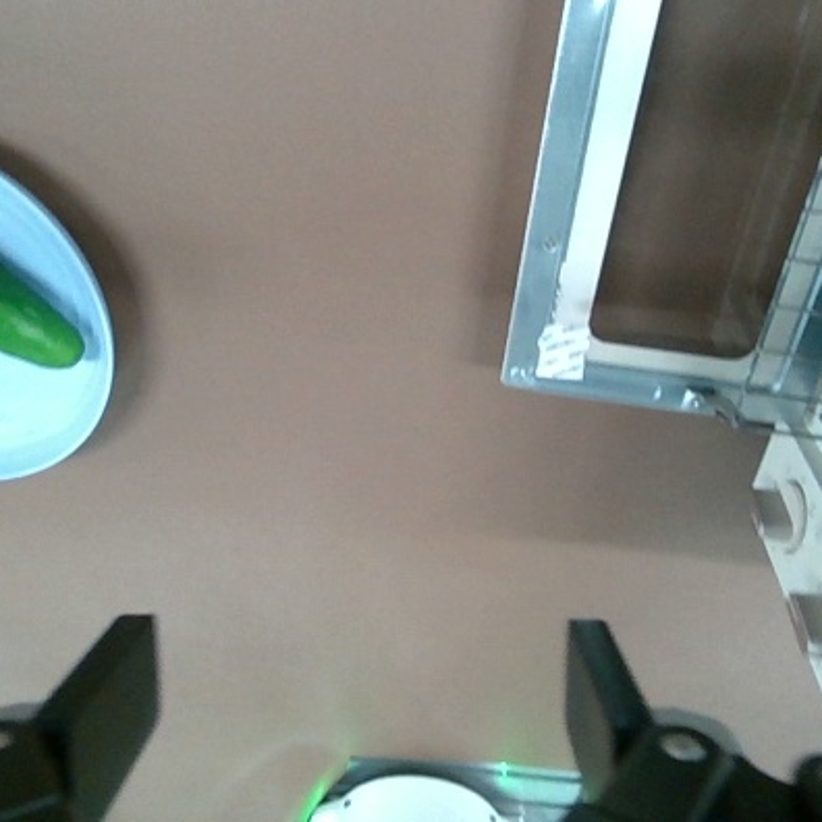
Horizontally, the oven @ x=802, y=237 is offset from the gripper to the right.
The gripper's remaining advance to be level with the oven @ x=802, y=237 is 237 mm.
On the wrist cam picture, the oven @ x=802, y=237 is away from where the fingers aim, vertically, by 79 mm up.
